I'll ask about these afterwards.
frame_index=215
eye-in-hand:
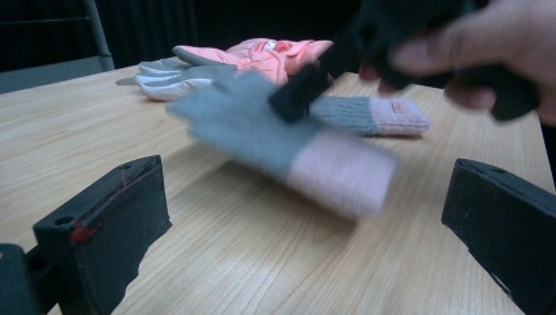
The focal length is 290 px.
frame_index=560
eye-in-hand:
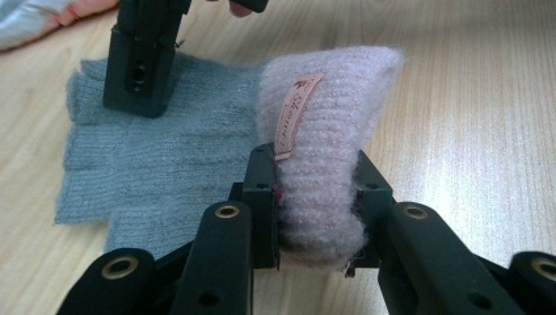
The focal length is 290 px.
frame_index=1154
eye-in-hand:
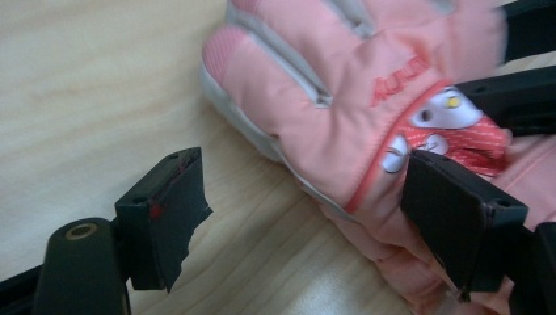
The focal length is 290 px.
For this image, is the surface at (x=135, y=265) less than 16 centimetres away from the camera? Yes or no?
Yes.
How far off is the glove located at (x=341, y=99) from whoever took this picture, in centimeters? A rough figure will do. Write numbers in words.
Nine centimetres.
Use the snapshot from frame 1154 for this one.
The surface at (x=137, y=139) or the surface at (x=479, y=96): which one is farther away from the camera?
The surface at (x=137, y=139).
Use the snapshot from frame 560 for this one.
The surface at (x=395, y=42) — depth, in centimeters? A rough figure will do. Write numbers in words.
Seventeen centimetres.
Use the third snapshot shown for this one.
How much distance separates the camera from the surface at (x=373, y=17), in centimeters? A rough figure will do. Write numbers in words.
Eleven centimetres.
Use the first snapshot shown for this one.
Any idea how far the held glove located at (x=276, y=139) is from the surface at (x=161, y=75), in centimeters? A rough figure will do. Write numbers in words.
Twenty-eight centimetres.
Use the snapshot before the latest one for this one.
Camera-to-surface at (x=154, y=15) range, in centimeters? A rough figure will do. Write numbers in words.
Eleven centimetres.
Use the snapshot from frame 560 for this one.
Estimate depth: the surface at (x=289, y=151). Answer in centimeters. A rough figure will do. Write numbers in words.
Nine centimetres.
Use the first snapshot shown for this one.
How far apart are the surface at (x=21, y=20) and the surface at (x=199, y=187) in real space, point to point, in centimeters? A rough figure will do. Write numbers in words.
One hundred sixty-nine centimetres.
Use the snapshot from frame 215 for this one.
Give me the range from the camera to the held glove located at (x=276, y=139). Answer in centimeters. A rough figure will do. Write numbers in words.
Eighteen centimetres.
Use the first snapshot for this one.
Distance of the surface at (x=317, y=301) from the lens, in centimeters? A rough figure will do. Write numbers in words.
Fourteen centimetres.
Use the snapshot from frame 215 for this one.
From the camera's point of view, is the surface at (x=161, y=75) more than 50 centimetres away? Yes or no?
No.
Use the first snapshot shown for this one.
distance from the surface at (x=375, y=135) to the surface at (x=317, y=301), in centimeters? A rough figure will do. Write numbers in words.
Twenty centimetres.
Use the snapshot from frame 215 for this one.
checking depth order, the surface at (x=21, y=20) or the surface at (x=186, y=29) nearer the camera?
The surface at (x=21, y=20).
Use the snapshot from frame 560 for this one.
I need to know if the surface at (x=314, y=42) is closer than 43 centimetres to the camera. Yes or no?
Yes.
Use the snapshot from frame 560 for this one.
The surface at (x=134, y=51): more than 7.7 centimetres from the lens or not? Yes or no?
Yes.
